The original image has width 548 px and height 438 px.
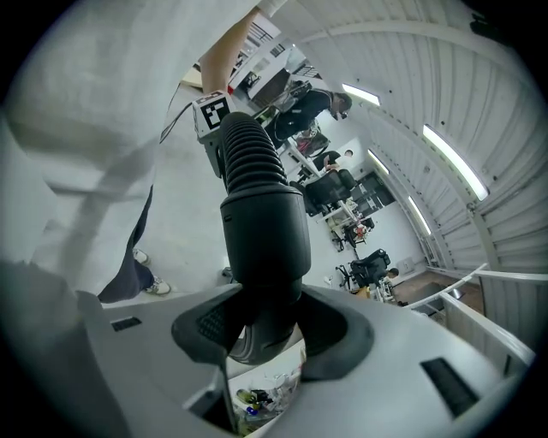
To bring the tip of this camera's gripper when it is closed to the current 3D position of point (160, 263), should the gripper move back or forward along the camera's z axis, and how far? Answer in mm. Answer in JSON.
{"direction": "forward", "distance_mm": 545}

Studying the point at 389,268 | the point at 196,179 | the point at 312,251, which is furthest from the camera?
the point at 389,268

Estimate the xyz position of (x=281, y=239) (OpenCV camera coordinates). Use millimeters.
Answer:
(6, 11, 83)

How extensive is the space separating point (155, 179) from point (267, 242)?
127.8 centimetres

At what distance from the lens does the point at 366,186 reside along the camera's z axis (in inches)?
193.30

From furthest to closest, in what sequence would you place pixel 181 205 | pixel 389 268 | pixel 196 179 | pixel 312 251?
pixel 389 268, pixel 312 251, pixel 196 179, pixel 181 205

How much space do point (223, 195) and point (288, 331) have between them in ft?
4.615

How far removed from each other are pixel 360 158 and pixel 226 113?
242.31 inches

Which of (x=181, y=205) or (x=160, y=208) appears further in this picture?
(x=181, y=205)

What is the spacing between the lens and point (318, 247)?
2480mm

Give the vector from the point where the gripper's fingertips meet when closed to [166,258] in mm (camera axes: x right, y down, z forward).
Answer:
(-686, 188, 587)

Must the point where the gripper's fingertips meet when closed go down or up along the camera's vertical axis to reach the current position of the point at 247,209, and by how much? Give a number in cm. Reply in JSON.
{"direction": "up", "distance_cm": 6.1}

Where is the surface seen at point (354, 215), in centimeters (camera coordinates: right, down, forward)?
(274.5, -23.5, 385.5)

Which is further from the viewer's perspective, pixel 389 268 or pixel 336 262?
pixel 389 268

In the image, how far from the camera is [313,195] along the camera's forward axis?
6.407ft

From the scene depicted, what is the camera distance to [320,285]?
188.3cm

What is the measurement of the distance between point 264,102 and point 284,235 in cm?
520.8

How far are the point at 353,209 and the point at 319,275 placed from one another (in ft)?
8.341

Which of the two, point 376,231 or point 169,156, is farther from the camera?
point 376,231

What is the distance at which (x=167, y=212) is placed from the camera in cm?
82.2

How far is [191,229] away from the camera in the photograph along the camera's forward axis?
2.996ft

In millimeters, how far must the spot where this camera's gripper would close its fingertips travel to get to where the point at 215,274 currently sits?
956

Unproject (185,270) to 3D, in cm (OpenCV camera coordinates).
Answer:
(-58.7, 32.9, 74.9)

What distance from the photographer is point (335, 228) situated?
384.8 centimetres

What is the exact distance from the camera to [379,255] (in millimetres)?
2250

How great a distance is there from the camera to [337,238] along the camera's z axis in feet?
11.640

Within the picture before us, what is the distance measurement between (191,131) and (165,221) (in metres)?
1.412
